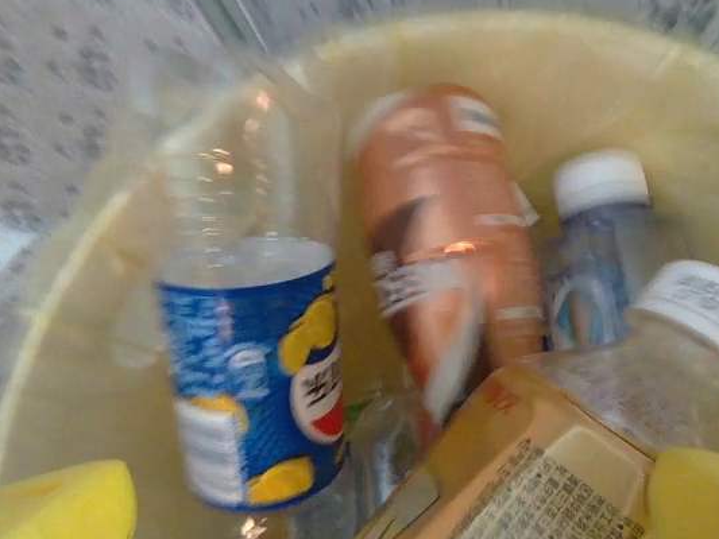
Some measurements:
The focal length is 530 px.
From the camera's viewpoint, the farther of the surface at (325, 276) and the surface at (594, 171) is the surface at (594, 171).
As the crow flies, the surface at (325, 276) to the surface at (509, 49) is 98 millimeters.
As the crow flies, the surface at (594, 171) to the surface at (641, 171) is 16 millimeters.
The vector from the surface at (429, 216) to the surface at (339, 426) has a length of 77 millimeters.
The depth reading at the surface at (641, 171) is 186 millimeters.
